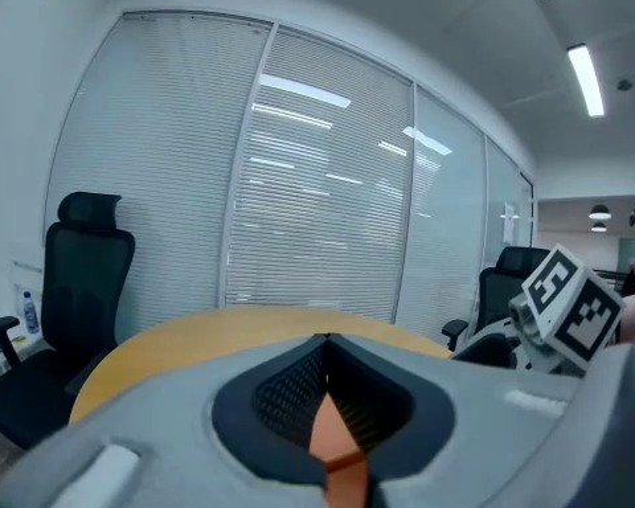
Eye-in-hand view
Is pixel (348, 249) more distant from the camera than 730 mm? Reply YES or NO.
YES
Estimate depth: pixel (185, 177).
roughly 831 mm
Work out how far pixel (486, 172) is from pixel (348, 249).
roughly 1822 mm
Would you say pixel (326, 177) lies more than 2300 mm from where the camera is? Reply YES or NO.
NO
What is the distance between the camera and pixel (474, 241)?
roughly 1585 mm
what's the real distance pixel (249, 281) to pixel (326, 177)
roughly 682 mm
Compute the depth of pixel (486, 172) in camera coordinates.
roughly 1572 mm
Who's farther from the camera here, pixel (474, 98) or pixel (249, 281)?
pixel (474, 98)
